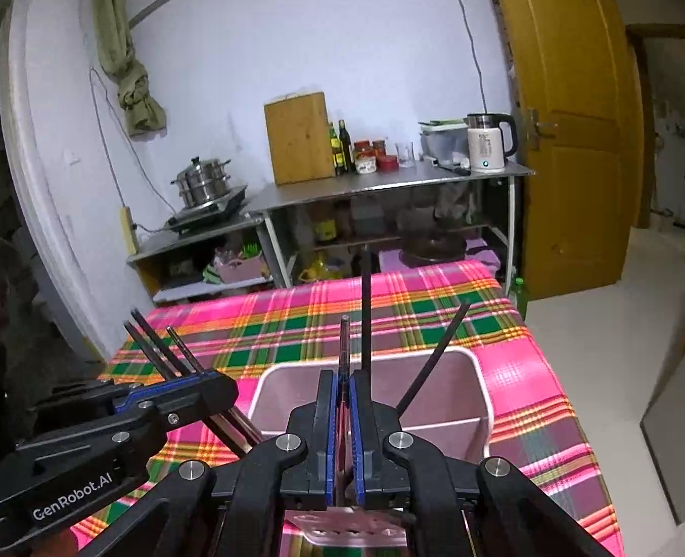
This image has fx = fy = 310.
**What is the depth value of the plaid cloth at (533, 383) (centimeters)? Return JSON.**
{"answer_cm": 29.1}

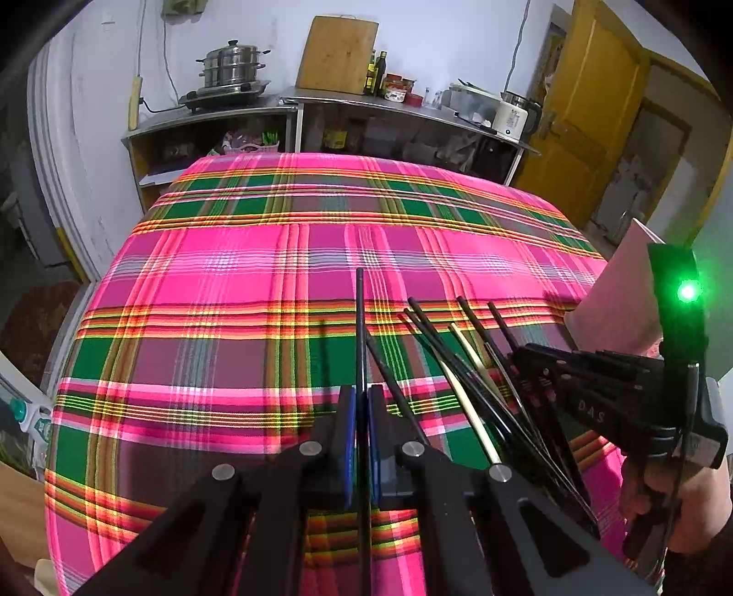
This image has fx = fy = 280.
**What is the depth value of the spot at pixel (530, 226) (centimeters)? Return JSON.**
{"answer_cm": 38.1}

